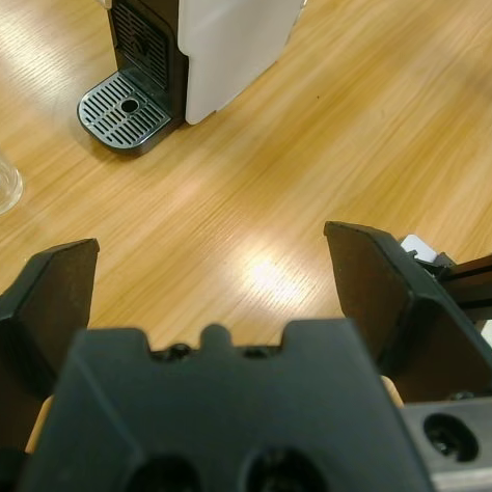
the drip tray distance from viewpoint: 33cm
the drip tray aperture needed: 8cm
